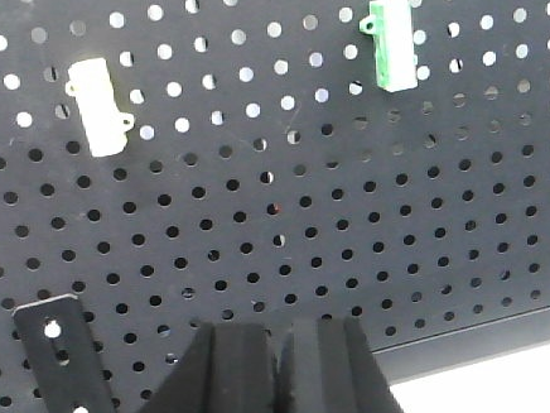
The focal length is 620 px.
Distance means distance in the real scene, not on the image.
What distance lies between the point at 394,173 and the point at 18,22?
17.7 cm

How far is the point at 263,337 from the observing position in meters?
0.102

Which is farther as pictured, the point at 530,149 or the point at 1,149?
the point at 530,149

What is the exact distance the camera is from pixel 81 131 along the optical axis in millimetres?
271

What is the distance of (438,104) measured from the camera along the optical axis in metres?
0.291

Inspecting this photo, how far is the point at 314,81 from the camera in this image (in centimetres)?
27.9

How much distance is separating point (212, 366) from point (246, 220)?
0.199 meters

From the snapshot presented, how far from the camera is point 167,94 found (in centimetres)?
27.1

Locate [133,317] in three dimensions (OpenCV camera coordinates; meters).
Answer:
(-0.068, 0.053, 0.298)

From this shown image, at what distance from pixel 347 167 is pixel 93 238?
12.2 cm

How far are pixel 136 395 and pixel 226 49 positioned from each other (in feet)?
0.570

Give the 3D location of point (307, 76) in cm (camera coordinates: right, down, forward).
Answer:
(1.4, -5.8, 27.8)

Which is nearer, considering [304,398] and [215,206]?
[304,398]

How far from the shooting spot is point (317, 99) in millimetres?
282

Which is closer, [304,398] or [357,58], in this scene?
[304,398]

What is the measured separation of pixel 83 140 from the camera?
0.892 ft

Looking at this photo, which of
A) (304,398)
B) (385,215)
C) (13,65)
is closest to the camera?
(304,398)

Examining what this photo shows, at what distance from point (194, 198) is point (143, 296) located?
5.4 cm

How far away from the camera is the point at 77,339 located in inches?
11.61

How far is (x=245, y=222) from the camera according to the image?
0.293 metres

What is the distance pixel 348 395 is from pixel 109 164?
21.2 cm

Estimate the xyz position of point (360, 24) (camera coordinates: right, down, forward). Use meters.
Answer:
(0.037, -0.080, 0.273)

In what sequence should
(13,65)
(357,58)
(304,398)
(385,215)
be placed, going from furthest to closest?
(385,215) > (357,58) > (13,65) > (304,398)
